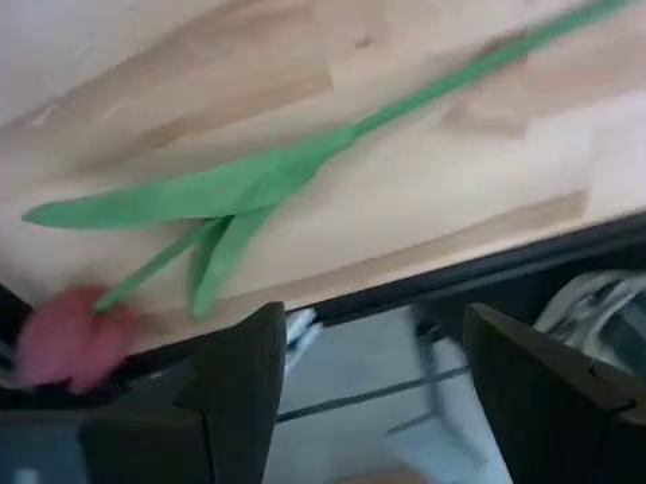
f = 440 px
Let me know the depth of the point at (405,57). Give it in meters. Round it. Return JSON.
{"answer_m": 0.17}
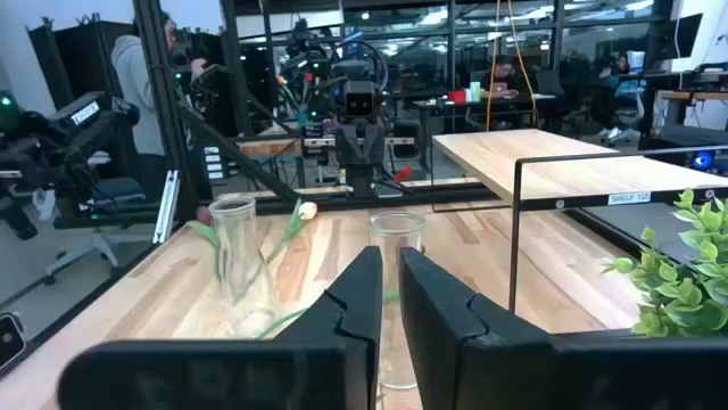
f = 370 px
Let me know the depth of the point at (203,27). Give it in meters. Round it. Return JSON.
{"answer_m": 3.85}
